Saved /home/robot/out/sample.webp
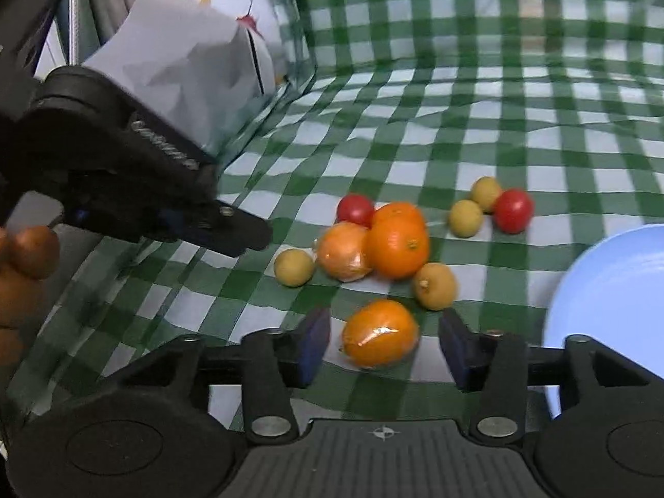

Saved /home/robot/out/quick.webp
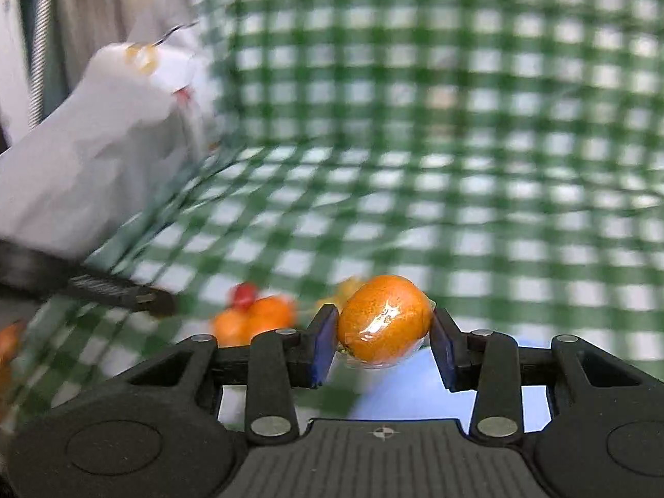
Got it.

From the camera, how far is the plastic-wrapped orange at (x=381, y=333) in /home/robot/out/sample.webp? 194 mm
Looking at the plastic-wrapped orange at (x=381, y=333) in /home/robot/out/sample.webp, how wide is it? 41 mm
